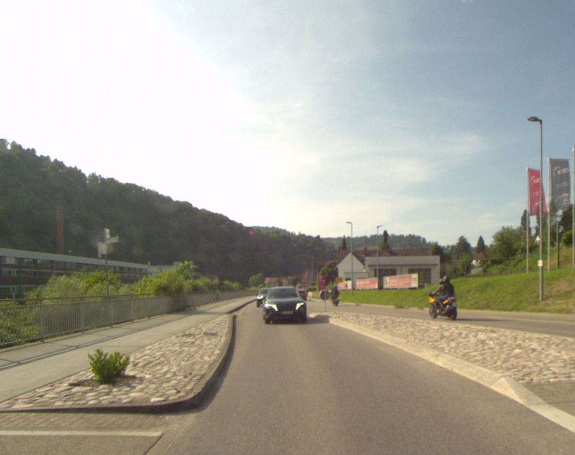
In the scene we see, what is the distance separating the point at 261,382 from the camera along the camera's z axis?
7.80m

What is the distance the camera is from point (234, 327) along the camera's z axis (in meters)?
19.4

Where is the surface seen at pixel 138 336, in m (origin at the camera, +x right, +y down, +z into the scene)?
(-4.89, 3.68, 15.10)

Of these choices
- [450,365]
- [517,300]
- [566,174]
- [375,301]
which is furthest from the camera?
[375,301]

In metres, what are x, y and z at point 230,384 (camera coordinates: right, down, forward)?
(-0.99, 2.80, 7.81)

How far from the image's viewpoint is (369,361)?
8.88m

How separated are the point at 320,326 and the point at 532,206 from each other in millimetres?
18546

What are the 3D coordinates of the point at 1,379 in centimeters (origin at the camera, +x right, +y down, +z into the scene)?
(-508, 276, 822)

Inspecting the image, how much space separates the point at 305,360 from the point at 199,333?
6.65 metres

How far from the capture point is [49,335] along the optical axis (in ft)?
42.6

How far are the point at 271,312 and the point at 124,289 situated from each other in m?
58.7

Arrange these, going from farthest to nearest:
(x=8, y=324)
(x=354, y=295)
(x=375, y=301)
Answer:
(x=354, y=295)
(x=375, y=301)
(x=8, y=324)

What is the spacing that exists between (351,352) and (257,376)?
292 centimetres

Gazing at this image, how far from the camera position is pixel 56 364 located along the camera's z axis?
9879 mm

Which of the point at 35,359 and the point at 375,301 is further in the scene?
the point at 375,301

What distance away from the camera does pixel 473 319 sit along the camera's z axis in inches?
690

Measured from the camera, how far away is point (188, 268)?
100 ft

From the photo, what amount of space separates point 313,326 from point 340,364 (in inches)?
379

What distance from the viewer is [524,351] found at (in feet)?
25.9

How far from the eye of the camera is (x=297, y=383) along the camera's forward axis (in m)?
7.55

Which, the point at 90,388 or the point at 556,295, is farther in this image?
the point at 556,295

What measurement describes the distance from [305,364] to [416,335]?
11.6 ft
